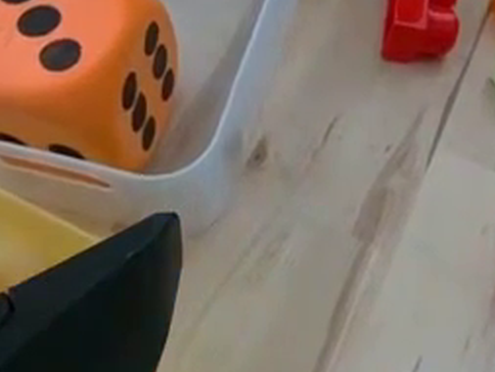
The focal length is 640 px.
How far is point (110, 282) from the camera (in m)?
0.080
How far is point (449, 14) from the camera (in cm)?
35.5
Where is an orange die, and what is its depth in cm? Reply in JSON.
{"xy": [57, 57], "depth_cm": 25.7}
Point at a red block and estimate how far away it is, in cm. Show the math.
Position in the image: (421, 22)
Edge pixels: (387, 0), (455, 10)
Size in pixels = sqrt((455 - 387)**2 + (10 - 0)**2) = 69 px
True size ~ 4.0 cm
Depth = focal length * true size / size in pixels = 640 * 4.0 / 69 = 37.1 cm
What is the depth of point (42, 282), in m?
0.078
